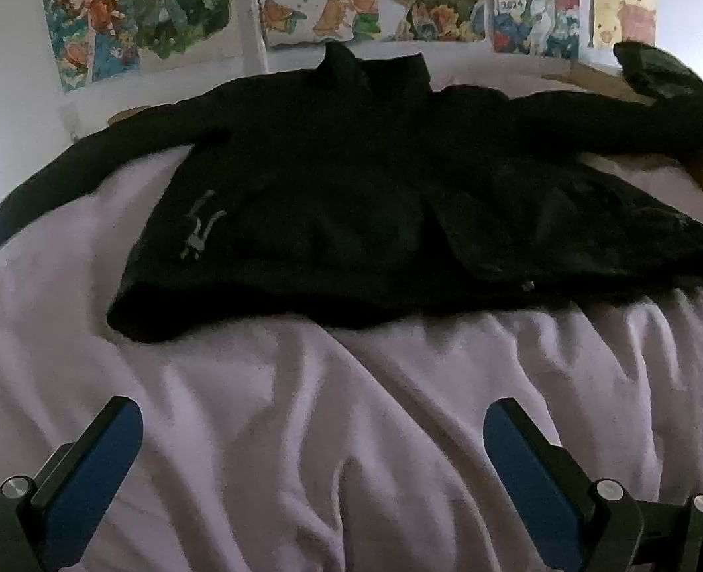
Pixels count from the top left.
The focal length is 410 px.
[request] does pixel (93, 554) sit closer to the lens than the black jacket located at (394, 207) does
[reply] Yes.
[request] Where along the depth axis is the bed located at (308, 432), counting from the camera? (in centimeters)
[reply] The camera is 18.4 centimeters from the bed located at (308, 432).
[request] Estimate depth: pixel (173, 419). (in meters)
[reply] Roughly 0.186 meters from the viewpoint.
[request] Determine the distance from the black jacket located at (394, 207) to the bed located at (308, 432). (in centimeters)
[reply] Roughly 16.7 centimeters.
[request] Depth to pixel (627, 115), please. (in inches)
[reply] Looks like 19.5 inches.
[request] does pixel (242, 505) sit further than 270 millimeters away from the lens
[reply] No.
